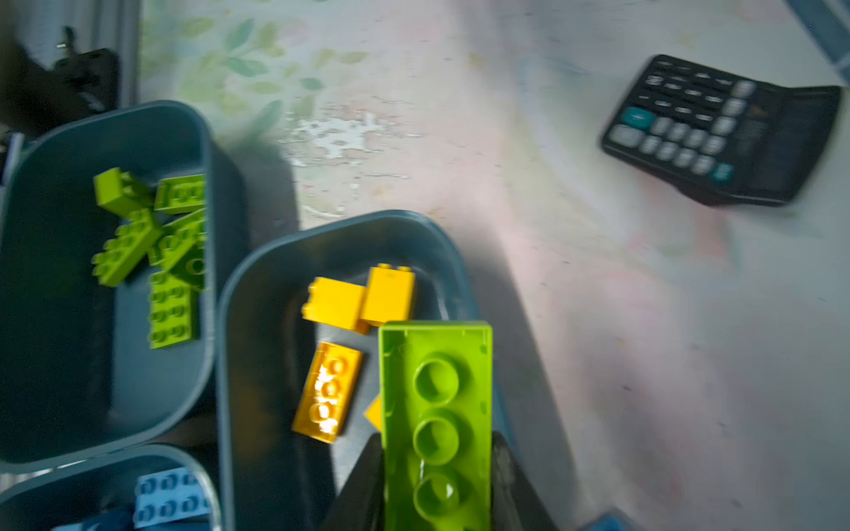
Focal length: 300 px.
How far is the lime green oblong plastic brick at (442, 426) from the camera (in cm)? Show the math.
Real size ≈ 2.9 cm
Edge pixels: (383, 426), (491, 426)
Size in pixels = 491 - 383 = 108 px
Distance from the camera = focal length * real size / size in pixels = 300 * 2.9 / 108 = 8.1 cm
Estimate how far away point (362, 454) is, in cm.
8.5
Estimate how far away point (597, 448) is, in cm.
22.1
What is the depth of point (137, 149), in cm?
27.3
